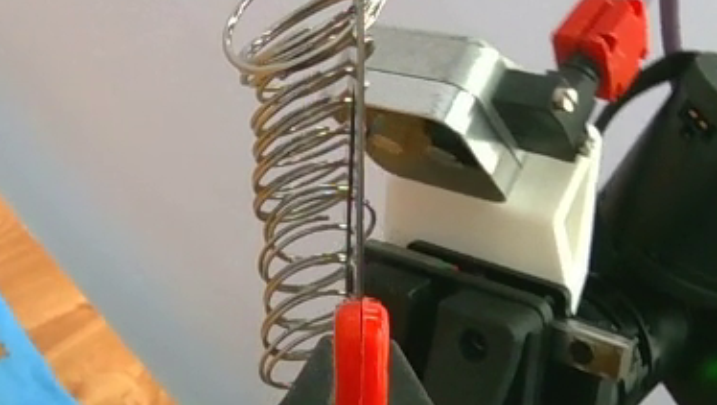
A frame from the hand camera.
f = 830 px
How far from the camera would you say point column 115, row 123 is? Answer in a sentence.
Point column 115, row 123 lies at roughly 787mm from the camera.
What's the range from the camera to point column 572, row 327? Answer in a sentence.
From the lens, point column 572, row 327 is about 198mm away.
Which object lies further away from the lens, point column 533, row 279 or point column 48, row 52? Answer in a sentence.
Of point column 533, row 279 and point column 48, row 52, the more remote from the camera is point column 48, row 52.
As seen in the photo, which lies farther from the camera: point column 439, row 50 or point column 181, row 139? Answer in a sentence.
Of point column 439, row 50 and point column 181, row 139, the more remote from the camera is point column 181, row 139.
Are the camera and point column 401, row 392 less than 90mm apart?
nope
Please compute the straight-line distance between point column 401, row 392 and point column 533, row 279. Tell me briefly.
Straight-line distance, point column 401, row 392 to point column 533, row 279: 98mm.
How far apart, point to point, are point column 181, row 139 and point column 439, row 50? Answer in a sentence.
Point column 439, row 50 lies at a distance from point column 181, row 139 of about 618mm.
